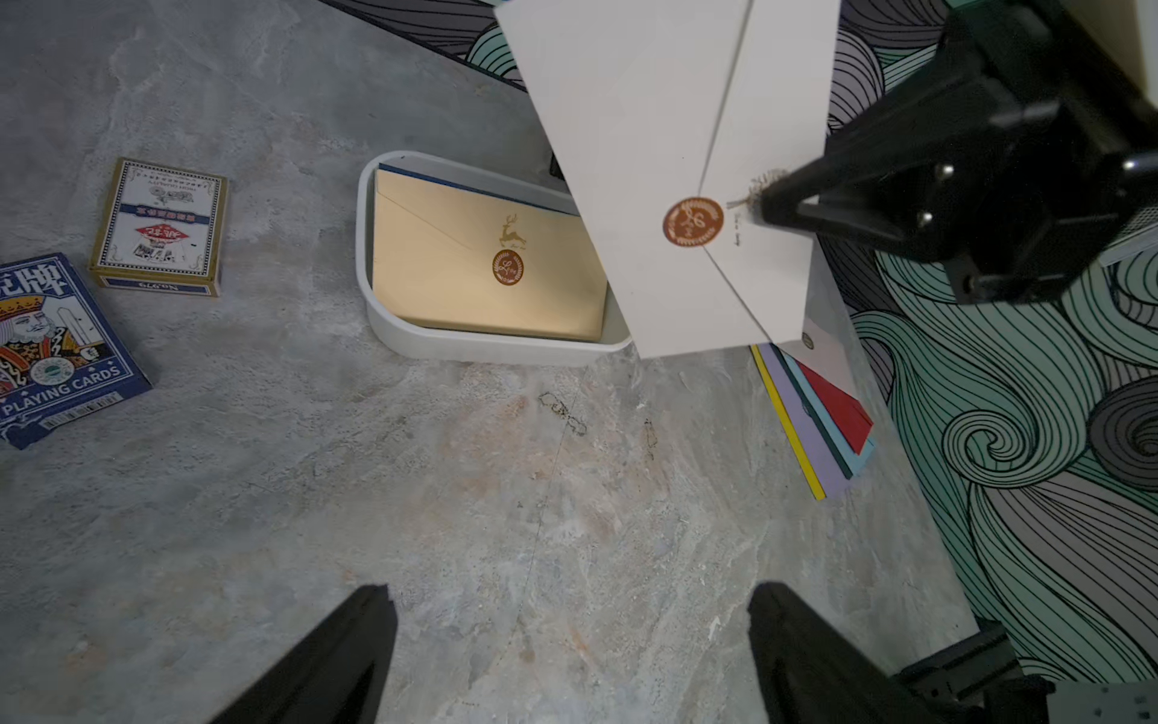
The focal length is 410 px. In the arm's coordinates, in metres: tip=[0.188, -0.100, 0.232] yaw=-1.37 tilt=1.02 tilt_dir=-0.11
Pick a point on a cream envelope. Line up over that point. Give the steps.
Cream envelope: at (658, 157)
Where the gripper would land: (420, 595)
Gap right in the image ≈ 0.046 m
Gap up in the image ≈ 0.172 m
Image right, in the arm's axes = (cos(yaw), sin(yaw)) = (cos(-1.37), sin(-1.37)) = (0.199, -0.980)
Image up, in the arm's axes = (-sin(yaw), cos(yaw)) = (0.980, 0.199)
Move = gap right × image right + gap up × image up = 0.046 × (0.199, -0.980) + 0.172 × (0.980, 0.199) = (0.178, -0.011) m
Target = tip + move = (0.188, -0.100) + (0.178, -0.011) = (0.366, -0.111) m
Length of the move = √(0.178² + (-0.011)²) = 0.178 m
Lined up before the move (within 0.02 m)? 0.178 ≥ 0.02, so no
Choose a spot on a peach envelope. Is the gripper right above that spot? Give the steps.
Peach envelope: at (452, 268)
Where the gripper would land: (420, 595)
Gap right in the image ≈ -0.018 m (measured parallel to the ground, though from here the point appears right of the landing spot)
Gap up in the image ≈ 0.228 m
Image right, in the arm's axes = (cos(yaw), sin(yaw)) = (cos(-1.37), sin(-1.37)) = (0.199, -0.980)
Image up, in the arm's axes = (-sin(yaw), cos(yaw)) = (0.980, 0.199)
Move = gap right × image right + gap up × image up = -0.018 × (0.199, -0.980) + 0.228 × (0.980, 0.199) = (0.220, 0.063) m
Target = tip + move = (0.188, -0.100) + (0.220, 0.063) = (0.408, -0.037) m
Length of the move = √(0.220² + 0.063²) = 0.229 m
Lined up (within 0.02 m)? 0.229 ≥ 0.02, so no
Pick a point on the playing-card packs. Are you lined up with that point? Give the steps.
Playing-card packs: at (157, 227)
Where the gripper would land: (420, 595)
Gap right in the image ≈ -0.209 m
Gap up in the image ≈ 0.210 m
Image right, in the arm's axes = (cos(yaw), sin(yaw)) = (cos(-1.37), sin(-1.37)) = (0.199, -0.980)
Image up, in the arm's axes = (-sin(yaw), cos(yaw)) = (0.980, 0.199)
Move = gap right × image right + gap up × image up = -0.209 × (0.199, -0.980) + 0.210 × (0.980, 0.199) = (0.164, 0.247) m
Target = tip + move = (0.188, -0.100) + (0.164, 0.247) = (0.352, 0.147) m
Length of the move = √(0.164² + 0.247²) = 0.296 m
Lined up (within 0.02 m)? 0.296 ≥ 0.02, so no
